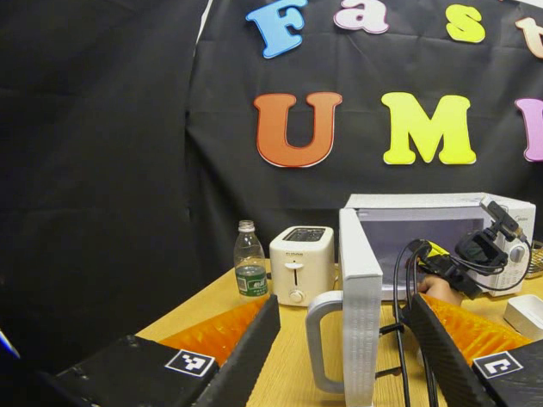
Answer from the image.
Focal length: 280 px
Please determine whether pixel <355, 234> is closer to the camera than pixel <249, 286>. Return JSON.
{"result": true}
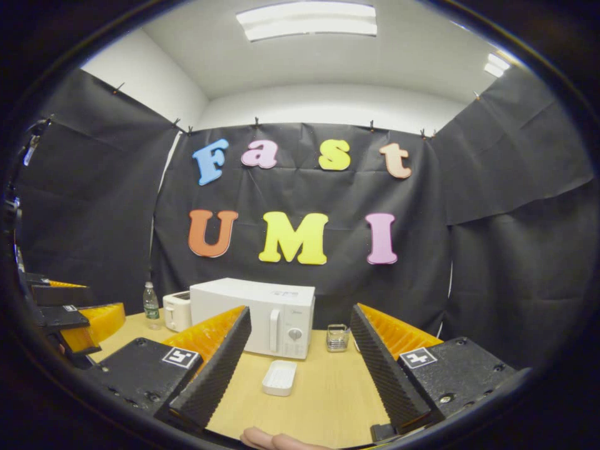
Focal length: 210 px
Please determine whether pixel <224, 345> is closer to the camera than pixel <209, 255>. Return JSON.
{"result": true}
